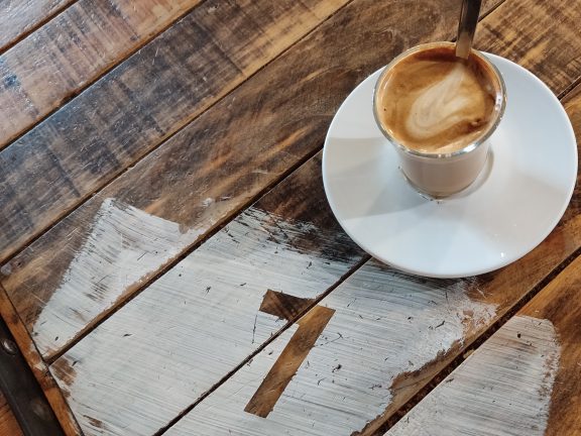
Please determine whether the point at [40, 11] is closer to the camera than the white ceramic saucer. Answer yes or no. no
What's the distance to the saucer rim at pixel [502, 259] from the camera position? About 50.6 cm from the camera.
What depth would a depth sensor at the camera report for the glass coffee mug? Depth: 48.5 cm.
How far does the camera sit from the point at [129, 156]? About 57.7 cm from the camera.
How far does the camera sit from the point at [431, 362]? Close to 51.9 cm.
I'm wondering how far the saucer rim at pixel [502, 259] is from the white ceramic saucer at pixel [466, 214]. I get 3.4 cm.
